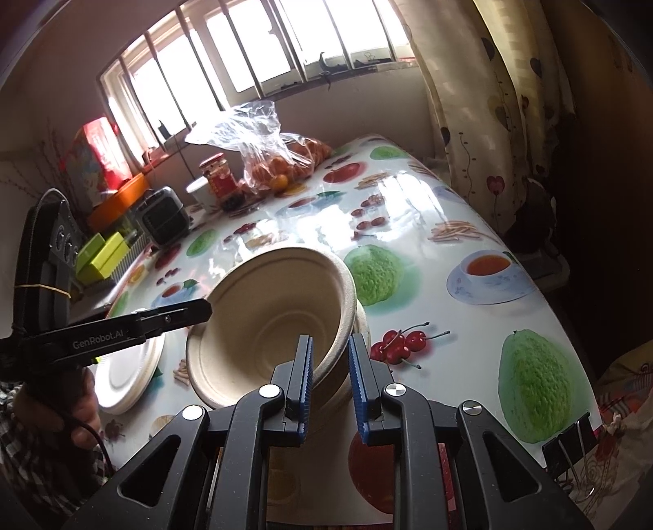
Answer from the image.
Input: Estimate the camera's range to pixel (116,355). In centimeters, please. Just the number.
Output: 30.8
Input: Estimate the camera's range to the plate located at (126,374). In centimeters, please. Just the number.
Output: 26.7
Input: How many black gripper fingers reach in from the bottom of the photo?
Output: Two fingers
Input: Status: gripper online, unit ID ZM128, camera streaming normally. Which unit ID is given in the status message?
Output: The unit ID is ZM128.
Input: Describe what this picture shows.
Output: A black gripper reaches toward a cream-coloured bowl on a table with a fruit-patterned cover, with a bag of orange-red items, a jar and other household things near a barred window.
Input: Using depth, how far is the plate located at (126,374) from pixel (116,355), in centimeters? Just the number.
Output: 7.6
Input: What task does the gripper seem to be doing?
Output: It seems to be picking up or placing a bowl on the table.
